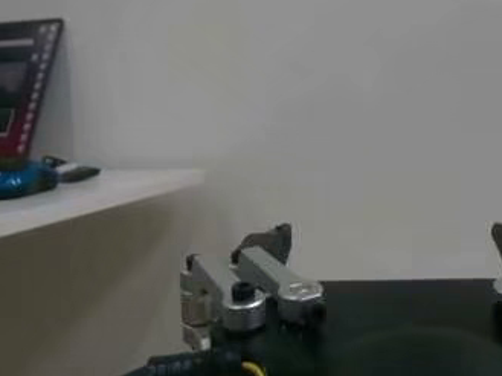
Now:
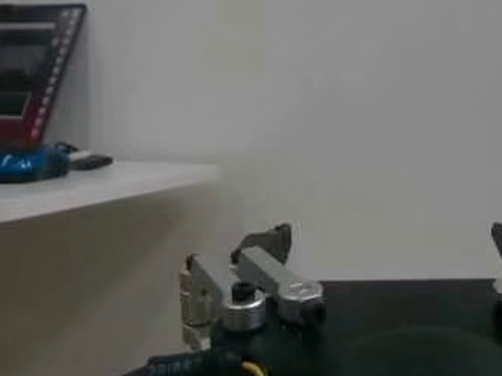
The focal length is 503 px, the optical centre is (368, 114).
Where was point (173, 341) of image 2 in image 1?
[172, 342]
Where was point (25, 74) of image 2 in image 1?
[6, 91]
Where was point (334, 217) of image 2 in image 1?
[321, 212]
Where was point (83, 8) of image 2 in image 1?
[60, 22]
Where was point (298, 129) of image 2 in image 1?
[280, 128]
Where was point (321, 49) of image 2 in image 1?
[297, 50]
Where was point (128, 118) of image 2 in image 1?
[113, 128]
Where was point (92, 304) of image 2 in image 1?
[89, 312]
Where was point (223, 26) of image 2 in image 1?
[201, 33]
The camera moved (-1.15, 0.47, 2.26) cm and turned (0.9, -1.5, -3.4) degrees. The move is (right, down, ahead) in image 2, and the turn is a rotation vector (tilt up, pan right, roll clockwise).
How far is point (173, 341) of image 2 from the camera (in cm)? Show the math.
Match in image 1: (172, 342)
Lens distortion: small
With the camera's turn undone = (172, 342) rotated by (-0.9, 1.5, 3.4) degrees = (172, 338)
Parallax in y = 338 - 341 = -3 px, too small to triangulate
Depth: about 74.3 cm
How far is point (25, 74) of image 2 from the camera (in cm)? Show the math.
Match in image 1: (6, 91)
Lens distortion: small
With the camera's turn undone = (6, 91) rotated by (-0.9, 1.5, 3.4) degrees = (28, 79)
Parallax in y = 79 - 74 = 5 px, too small to triangulate
Depth: about 73.5 cm
